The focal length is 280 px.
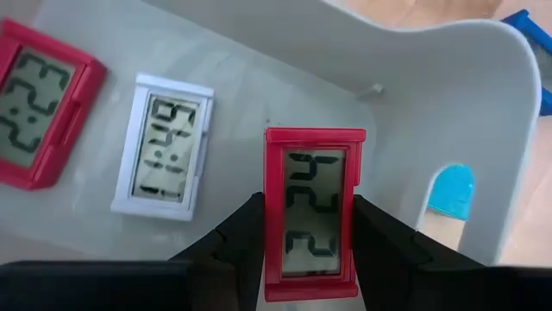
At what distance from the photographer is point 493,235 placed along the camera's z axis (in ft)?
0.263

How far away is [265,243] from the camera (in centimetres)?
9.3

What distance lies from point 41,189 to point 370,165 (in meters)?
0.159

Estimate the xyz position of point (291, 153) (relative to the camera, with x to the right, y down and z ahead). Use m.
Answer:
(0.004, -0.002, 0.096)

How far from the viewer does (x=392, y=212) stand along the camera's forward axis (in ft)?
0.391

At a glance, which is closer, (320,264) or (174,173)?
(320,264)

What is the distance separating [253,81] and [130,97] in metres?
0.061

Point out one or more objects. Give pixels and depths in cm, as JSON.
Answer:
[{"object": "grey display", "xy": [315, 207], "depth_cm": 9.7}]

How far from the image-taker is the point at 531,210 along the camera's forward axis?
0.184 m

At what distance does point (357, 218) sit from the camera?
9.0 cm

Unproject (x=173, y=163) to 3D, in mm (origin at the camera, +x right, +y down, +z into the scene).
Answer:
(-52, 3, 140)

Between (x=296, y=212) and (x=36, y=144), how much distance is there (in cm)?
11.7

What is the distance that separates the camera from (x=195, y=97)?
0.462 feet

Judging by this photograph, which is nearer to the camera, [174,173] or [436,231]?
[174,173]

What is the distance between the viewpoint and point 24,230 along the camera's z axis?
12.4 centimetres

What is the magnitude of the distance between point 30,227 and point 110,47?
0.091 meters

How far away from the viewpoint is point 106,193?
13.3 centimetres

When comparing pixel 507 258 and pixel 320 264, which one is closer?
pixel 320 264
